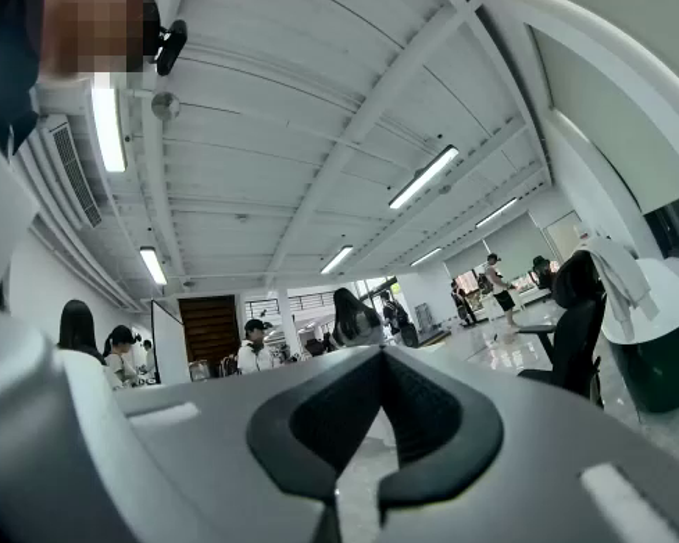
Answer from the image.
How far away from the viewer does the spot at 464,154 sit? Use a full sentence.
From the lens, the spot at 464,154 is about 224.9 cm away.
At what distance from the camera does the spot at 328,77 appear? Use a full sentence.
The distance between the lens and the spot at 328,77 is 122.9 cm.
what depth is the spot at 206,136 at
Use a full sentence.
The spot at 206,136 has a depth from the camera of 147.8 cm.
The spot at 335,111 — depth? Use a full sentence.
Relative to the camera, the spot at 335,111 sits at a depth of 153.4 cm.
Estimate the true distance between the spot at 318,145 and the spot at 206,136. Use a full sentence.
Measured in 3D, the distance from the spot at 318,145 to the spot at 206,136 is 101.7 cm.
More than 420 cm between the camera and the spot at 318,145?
nope
